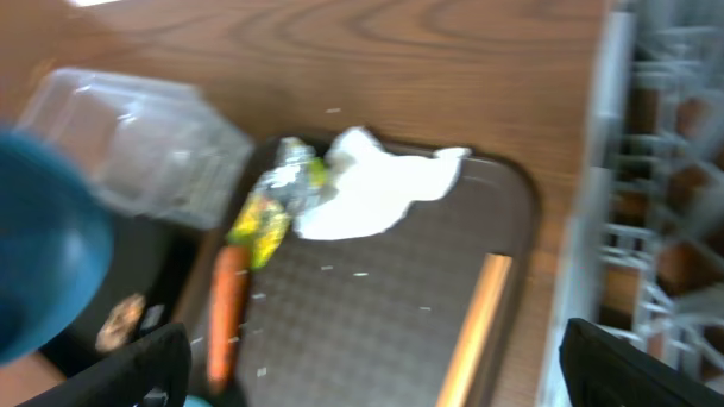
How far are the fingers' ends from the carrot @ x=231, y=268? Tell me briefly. Around 30.5 cm, I'd say.
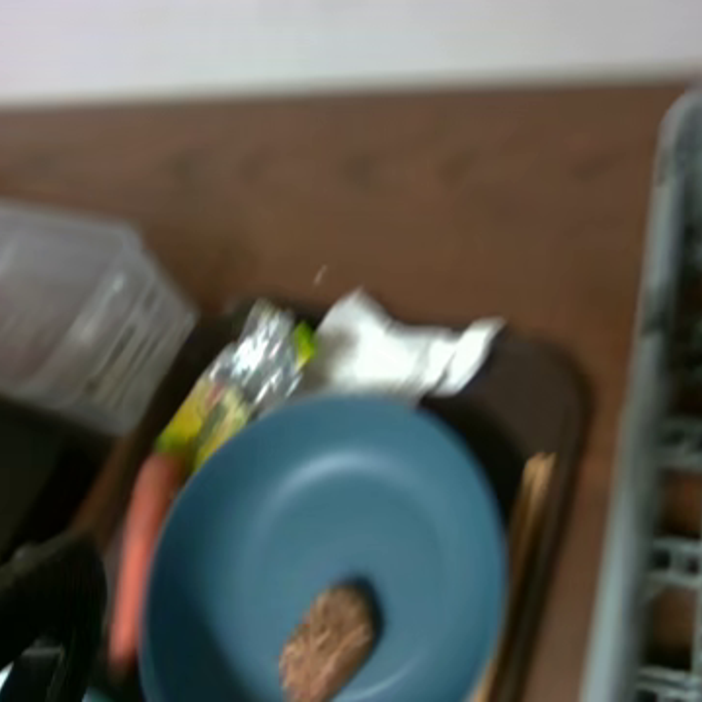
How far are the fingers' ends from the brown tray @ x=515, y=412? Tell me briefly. Around 30.2 cm, I'd say.
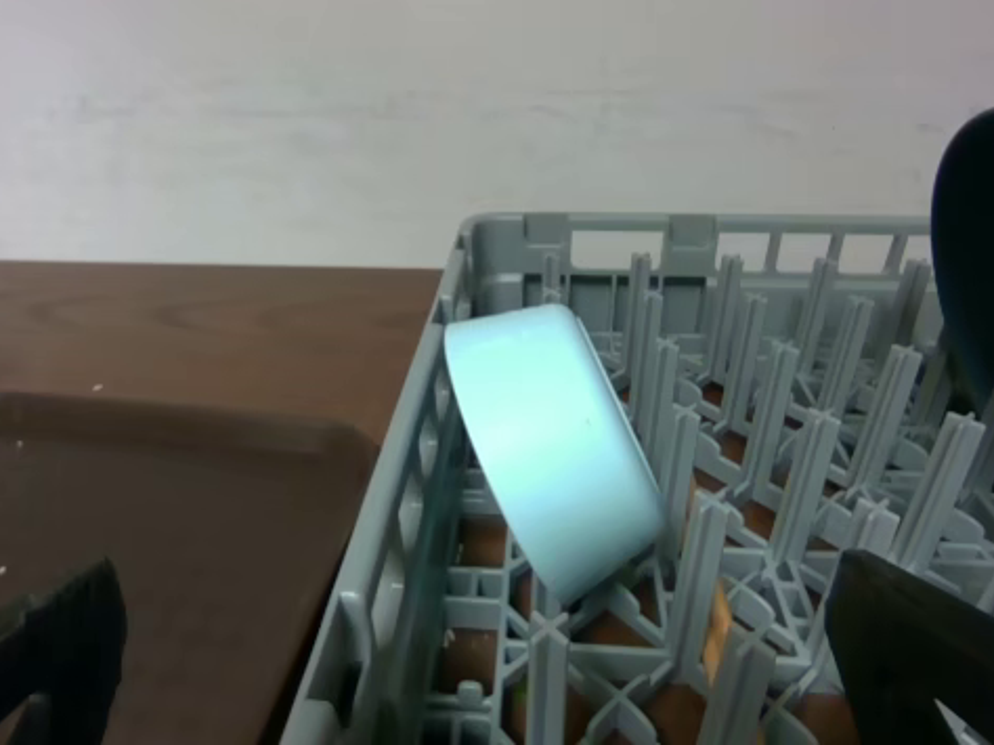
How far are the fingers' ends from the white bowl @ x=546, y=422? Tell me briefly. Around 13.1 cm, I'd say.
